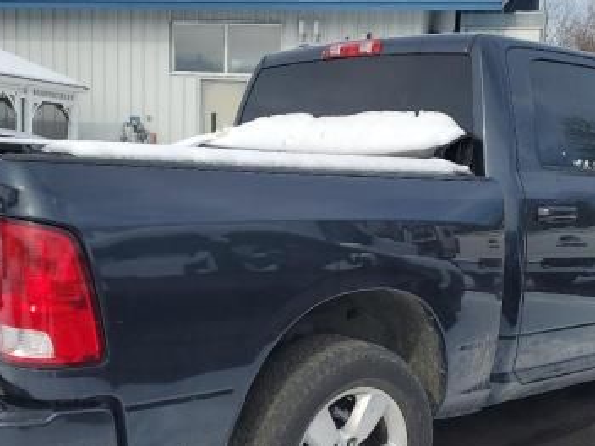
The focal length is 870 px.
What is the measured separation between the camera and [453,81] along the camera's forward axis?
357cm

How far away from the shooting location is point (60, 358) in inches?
85.9

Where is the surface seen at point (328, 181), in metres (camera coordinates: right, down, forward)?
(0.10, -0.13, 2.75)

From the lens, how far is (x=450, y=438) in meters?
4.35

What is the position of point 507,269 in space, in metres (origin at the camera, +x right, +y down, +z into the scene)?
(0.79, 0.17, 3.27)

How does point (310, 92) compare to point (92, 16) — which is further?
point (92, 16)

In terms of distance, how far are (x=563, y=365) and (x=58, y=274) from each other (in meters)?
2.36

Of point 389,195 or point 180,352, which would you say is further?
point 389,195

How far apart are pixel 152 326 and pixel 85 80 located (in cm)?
1492

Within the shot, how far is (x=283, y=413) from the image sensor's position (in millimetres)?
2600

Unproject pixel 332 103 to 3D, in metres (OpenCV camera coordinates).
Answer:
(0.16, -0.55, 4.09)

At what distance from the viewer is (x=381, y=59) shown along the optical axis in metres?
3.94

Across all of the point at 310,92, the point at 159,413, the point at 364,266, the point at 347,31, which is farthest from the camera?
the point at 347,31

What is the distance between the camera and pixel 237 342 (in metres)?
2.47

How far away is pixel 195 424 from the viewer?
7.90ft

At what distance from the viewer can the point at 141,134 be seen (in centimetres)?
1571

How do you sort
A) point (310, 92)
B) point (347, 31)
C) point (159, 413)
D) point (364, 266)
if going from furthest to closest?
1. point (347, 31)
2. point (310, 92)
3. point (364, 266)
4. point (159, 413)

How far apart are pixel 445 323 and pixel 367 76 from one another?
136 centimetres

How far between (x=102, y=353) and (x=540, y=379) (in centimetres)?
207

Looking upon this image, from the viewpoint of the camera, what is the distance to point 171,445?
2.38 metres

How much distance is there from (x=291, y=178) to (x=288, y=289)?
338 millimetres

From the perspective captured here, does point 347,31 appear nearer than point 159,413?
No

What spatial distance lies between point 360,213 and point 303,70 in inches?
66.5
